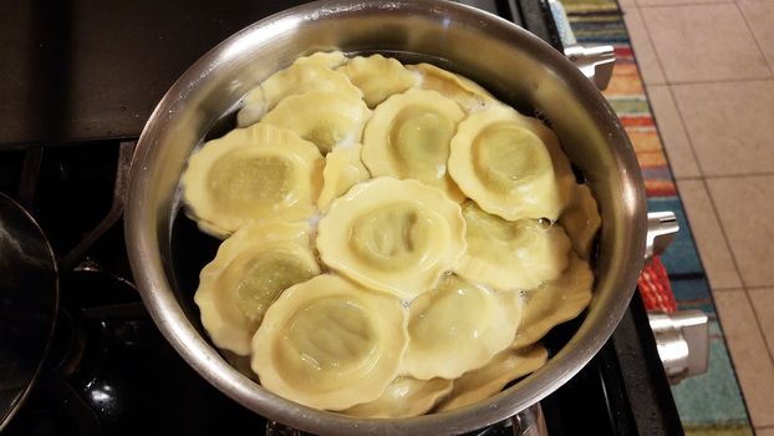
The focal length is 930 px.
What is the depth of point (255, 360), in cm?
44.7
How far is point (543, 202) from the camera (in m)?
0.505
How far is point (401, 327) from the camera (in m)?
0.460
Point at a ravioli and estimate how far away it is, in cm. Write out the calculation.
Position in the image: (330, 344)
Opposite edges: (253, 356), (405, 330)
Size in the image = √((405 − 253)² + (356 − 330)²) = 154 px
Physical size ≈ 7.5 cm
Depth = focal length × physical size ÷ size in the image = 930 × 7.5 ÷ 154 = 45.3 cm
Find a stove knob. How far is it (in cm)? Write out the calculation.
Position in the image: (681, 343)
Opposite edges: (675, 313), (688, 376)
Size in the image = √((688 − 675)² + (376 − 313)²) = 64 px
Physical size ≈ 3.5 cm
Depth = focal length × physical size ÷ size in the image = 930 × 3.5 ÷ 64 = 50.9 cm
